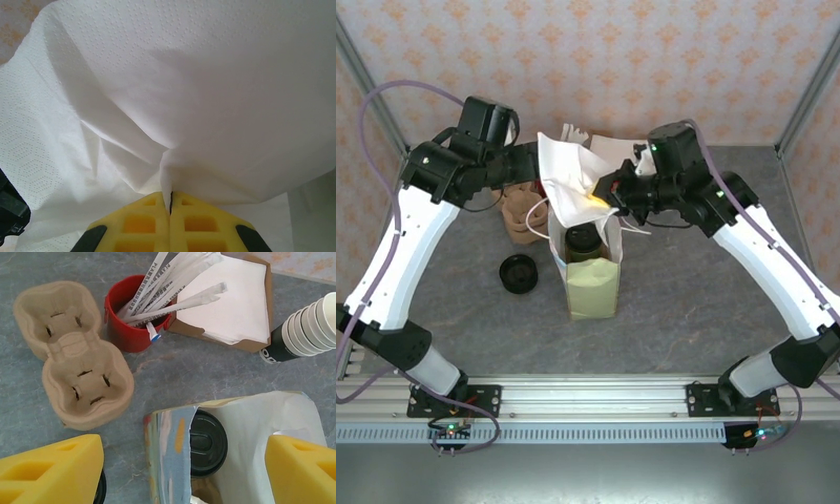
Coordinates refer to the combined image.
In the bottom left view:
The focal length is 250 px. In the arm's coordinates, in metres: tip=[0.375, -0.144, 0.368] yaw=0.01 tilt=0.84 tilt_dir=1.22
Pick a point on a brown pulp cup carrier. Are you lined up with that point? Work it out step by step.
Brown pulp cup carrier: pixel (70, 354)
Where the gripper would land if lowered vertically: (108, 440)
Gap right in the picture ~ -0.066 m
Gap up in the picture ~ 0.110 m
Picture right, in the arm's axes = (cos(yaw), sin(yaw)) = (cos(0.01), sin(0.01)) = (1.000, 0.010)
Picture up, in the arm's axes = (-sin(yaw), cos(yaw)) = (-0.010, 1.000)
Move = gap right * picture right + gap up * picture up = -0.066 * (1.000, 0.010) + 0.110 * (-0.010, 1.000) = (-0.067, 0.109) m
New position = tip + move = (0.375, -0.144) + (-0.067, 0.109) = (0.308, -0.035) m
Distance to move = sqrt((-0.067)**2 + 0.109**2) = 0.128 m
Lined up (within 0.02 m)? 0.128 >= 0.02, so no
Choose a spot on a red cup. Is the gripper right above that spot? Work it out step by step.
Red cup: pixel (123, 325)
Where the gripper would land if lowered vertically: (108, 440)
Gap right in the picture ~ 0.000 m
Gap up in the picture ~ 0.158 m
Picture right, in the arm's axes = (cos(yaw), sin(yaw)) = (cos(0.01), sin(0.01)) = (1.000, 0.010)
Picture up, in the arm's axes = (-sin(yaw), cos(yaw)) = (-0.010, 1.000)
Move = gap right * picture right + gap up * picture up = 0.000 * (1.000, 0.010) + 0.158 * (-0.010, 1.000) = (-0.002, 0.158) m
New position = tip + move = (0.375, -0.144) + (-0.002, 0.158) = (0.373, 0.014) m
Distance to move = sqrt((-0.002)**2 + 0.158**2) = 0.158 m
Lined up (within 0.02 m)? 0.158 >= 0.02, so no
